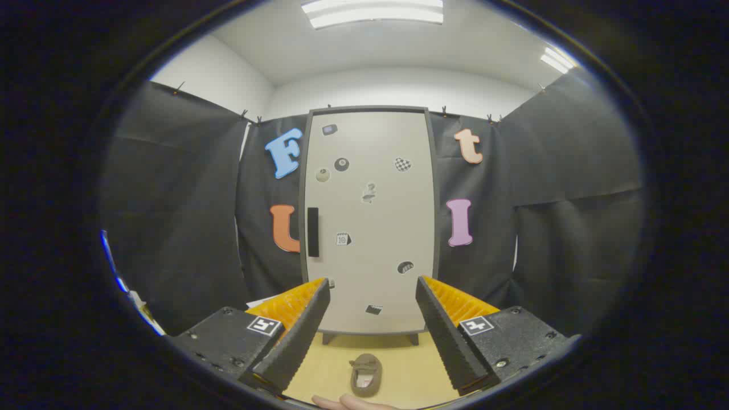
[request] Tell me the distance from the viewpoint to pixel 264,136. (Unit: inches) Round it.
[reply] Around 42 in
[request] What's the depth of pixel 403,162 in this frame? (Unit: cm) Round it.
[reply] Around 49 cm
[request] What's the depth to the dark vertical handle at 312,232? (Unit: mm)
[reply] Around 472 mm
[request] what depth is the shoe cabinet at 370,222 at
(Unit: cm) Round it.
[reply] Around 49 cm
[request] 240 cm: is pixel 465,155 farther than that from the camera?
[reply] No
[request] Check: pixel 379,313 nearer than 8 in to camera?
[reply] No
